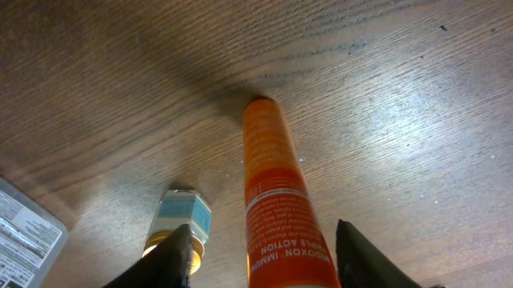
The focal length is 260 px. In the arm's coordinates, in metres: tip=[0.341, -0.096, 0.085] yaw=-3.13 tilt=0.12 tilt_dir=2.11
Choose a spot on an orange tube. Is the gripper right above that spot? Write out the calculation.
Orange tube: at (289, 258)
Going straight down, the gripper lands at: (246, 123)
Offset right in the image ≈ 0.008 m
Offset up in the image ≈ 0.016 m (measured parallel to the ground, though from here the point appears below the landing spot)
Image right, in the arm's axes = (cos(yaw), sin(yaw)) = (cos(-3.13), sin(-3.13)) = (-1.000, -0.012)
Image up, in the arm's axes = (-sin(yaw), cos(yaw)) = (0.012, -1.000)
Move = offset right × image right + offset up × image up = 0.008 × (-1.000, -0.012) + 0.016 × (0.012, -1.000) = (-0.008, -0.016) m
New position = tip + move = (0.341, -0.096) + (-0.008, -0.016) = (0.333, -0.112) m
Distance to move = √((-0.008)² + (-0.016)²) = 0.018 m
Lined up (within 0.02 m)? 0.018 < 0.02, so yes
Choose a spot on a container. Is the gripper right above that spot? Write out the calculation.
Container: at (182, 209)
Going straight down, the gripper lands at: (246, 123)
Offset right in the image ≈ -0.047 m
Offset up in the image ≈ -0.055 m
Image right, in the arm's axes = (cos(yaw), sin(yaw)) = (cos(-3.13), sin(-3.13)) = (-1.000, -0.012)
Image up, in the arm's axes = (-sin(yaw), cos(yaw)) = (0.012, -1.000)
Move = offset right × image right + offset up × image up = -0.047 × (-1.000, -0.012) + (-0.055) × (0.012, -1.000) = (0.046, 0.056) m
New position = tip + move = (0.341, -0.096) + (0.046, 0.056) = (0.387, -0.040) m
Distance to move = √(0.046² + 0.056²) = 0.072 m
Lined up (within 0.02 m)? 0.072 ≥ 0.02, so no
